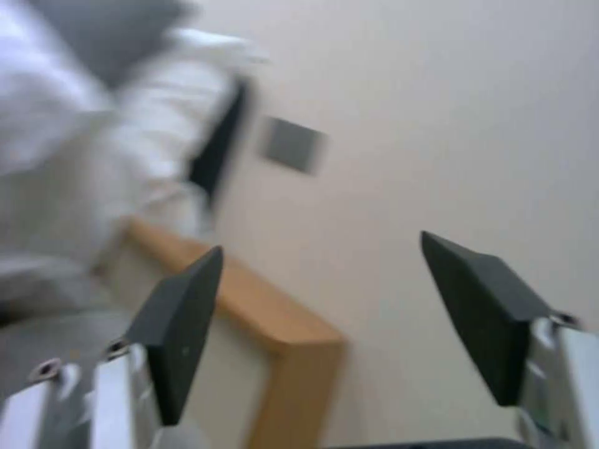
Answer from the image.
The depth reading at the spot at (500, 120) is 63.3 centimetres.
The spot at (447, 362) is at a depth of 60.7 centimetres.
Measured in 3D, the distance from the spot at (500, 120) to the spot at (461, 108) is 7.8 centimetres.
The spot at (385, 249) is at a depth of 69.1 centimetres.
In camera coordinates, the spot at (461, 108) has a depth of 66.8 centimetres.
